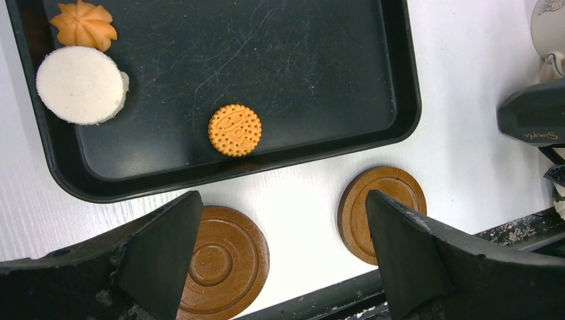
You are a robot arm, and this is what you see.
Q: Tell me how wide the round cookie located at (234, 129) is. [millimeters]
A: About 48 mm, judging by the image.
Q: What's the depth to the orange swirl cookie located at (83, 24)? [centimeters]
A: 22.4 cm, roughly.
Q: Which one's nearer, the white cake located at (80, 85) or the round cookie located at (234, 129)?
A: The white cake is closest.
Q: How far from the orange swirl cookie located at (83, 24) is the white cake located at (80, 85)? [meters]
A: They're about 0.054 m apart.
